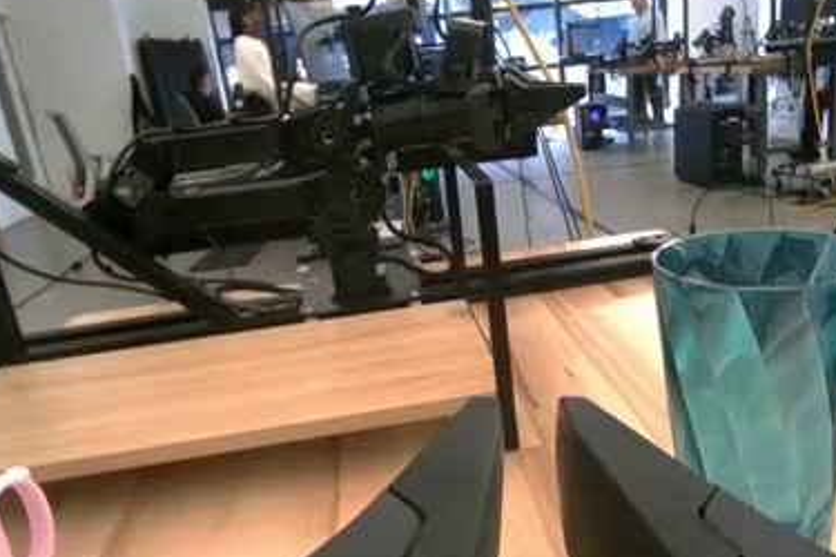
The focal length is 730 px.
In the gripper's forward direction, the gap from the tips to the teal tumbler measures 4.8 in.
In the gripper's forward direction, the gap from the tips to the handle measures 8.1 in.
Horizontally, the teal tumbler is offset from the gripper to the right.
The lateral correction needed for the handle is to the left.
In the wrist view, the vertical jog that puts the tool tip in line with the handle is 5.9 in down.
